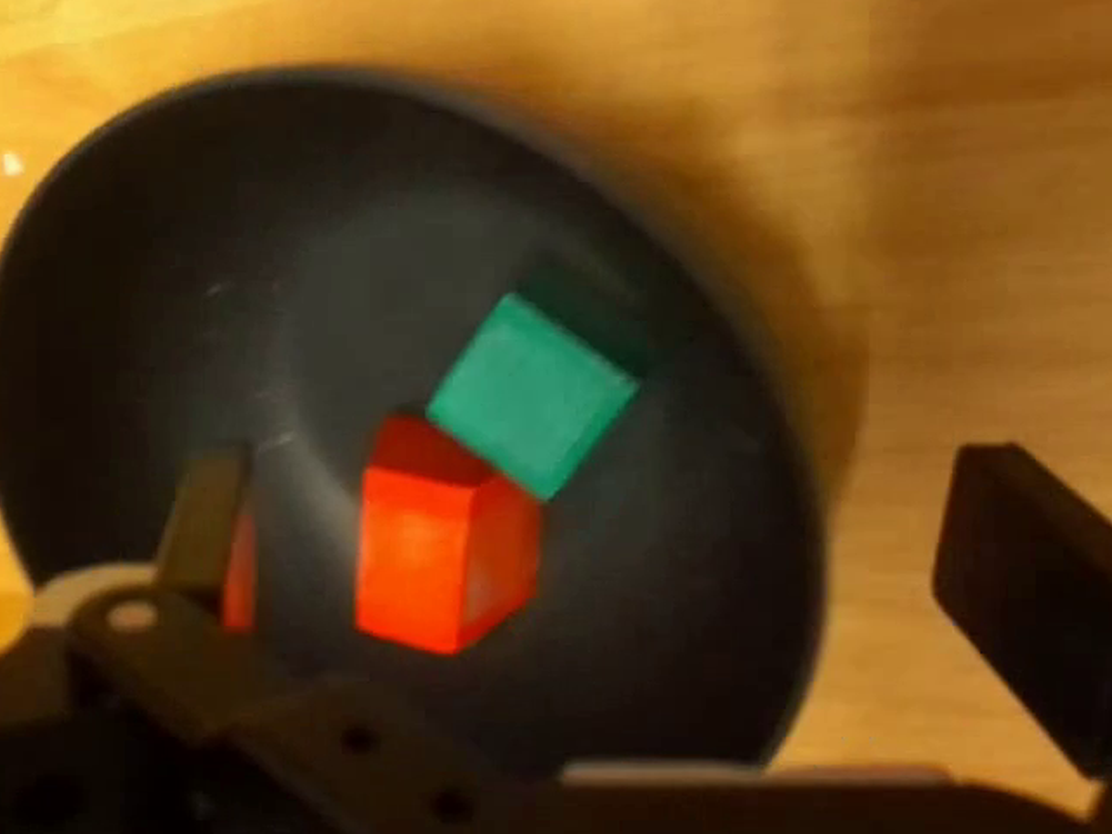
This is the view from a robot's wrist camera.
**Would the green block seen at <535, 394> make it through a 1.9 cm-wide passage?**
nope

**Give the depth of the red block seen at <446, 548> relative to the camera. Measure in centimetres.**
26.7 cm

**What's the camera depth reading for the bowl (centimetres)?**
27.4 cm

